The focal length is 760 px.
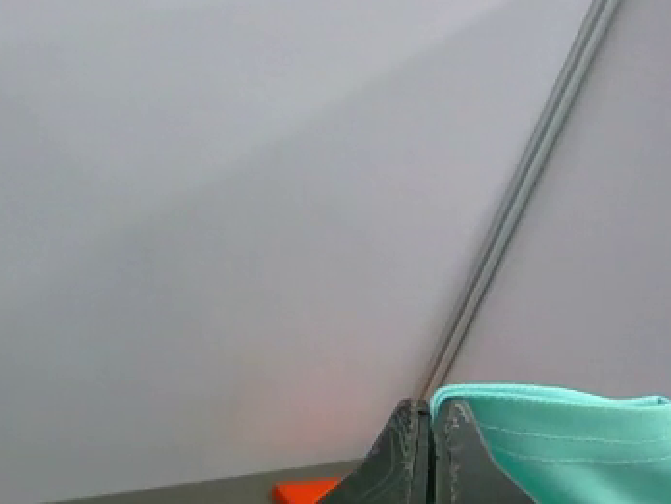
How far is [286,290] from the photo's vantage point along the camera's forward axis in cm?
99.4

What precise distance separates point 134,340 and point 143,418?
121 millimetres

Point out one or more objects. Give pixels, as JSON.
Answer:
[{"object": "teal hem", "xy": [590, 456]}]

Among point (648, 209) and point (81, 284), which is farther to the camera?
point (648, 209)

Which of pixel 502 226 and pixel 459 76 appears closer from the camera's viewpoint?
pixel 459 76

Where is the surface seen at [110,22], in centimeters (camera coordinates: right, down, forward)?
(-20.0, -20.5, 72.7)

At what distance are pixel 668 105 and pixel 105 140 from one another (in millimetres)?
702

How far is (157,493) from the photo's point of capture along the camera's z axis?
1.021 meters

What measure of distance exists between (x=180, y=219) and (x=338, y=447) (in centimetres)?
52.5

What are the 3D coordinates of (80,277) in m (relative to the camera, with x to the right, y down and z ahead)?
(-0.266, 0.029, 0.831)

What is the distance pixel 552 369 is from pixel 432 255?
0.245 m

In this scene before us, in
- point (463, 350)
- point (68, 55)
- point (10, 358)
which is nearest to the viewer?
point (68, 55)

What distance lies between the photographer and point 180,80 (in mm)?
787

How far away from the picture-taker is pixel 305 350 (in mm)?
1063

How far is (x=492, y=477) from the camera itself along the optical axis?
98 millimetres

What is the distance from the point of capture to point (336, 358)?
3.627ft

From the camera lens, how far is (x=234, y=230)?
90.7cm

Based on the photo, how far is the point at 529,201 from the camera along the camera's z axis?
1.139 m
